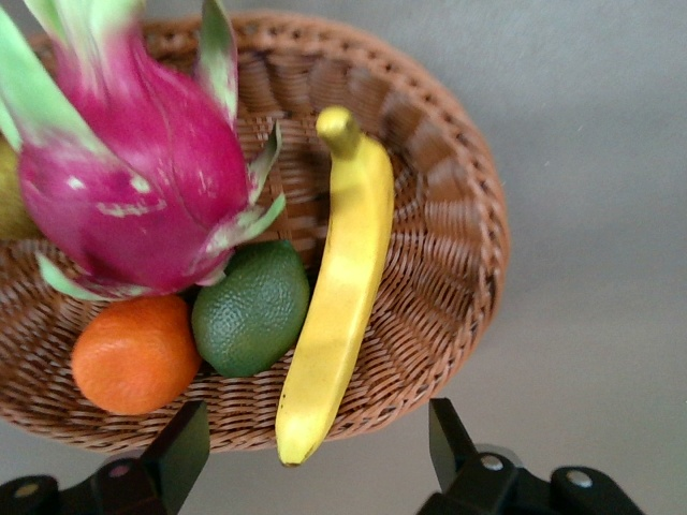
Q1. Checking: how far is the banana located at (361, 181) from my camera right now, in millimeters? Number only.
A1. 213

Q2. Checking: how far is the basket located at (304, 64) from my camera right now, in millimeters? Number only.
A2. 207

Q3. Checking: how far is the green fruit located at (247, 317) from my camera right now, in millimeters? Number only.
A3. 231

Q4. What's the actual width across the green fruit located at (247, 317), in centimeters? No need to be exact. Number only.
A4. 6

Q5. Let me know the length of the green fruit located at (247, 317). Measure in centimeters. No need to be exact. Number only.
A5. 8

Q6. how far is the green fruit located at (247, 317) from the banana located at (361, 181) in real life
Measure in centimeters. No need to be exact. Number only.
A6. 10

